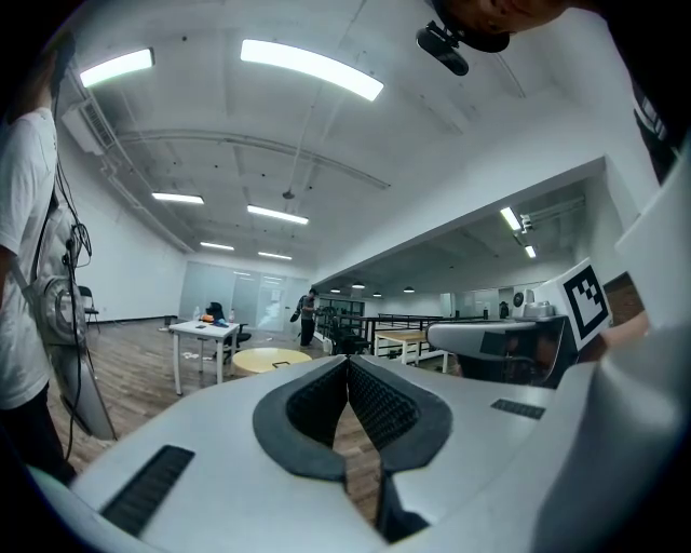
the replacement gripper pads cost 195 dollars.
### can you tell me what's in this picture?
it's a fisheye view from a gripper with dark jaws, looking out over a big white room with a wood floor, a few tables and some people around.

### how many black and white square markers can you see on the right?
there's one black and white square marker.

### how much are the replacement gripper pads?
they cost 195 dollars.

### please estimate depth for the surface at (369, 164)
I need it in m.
Around 2.53 m.

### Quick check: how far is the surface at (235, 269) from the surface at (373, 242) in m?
It's about 5.91 m.

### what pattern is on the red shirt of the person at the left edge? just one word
white

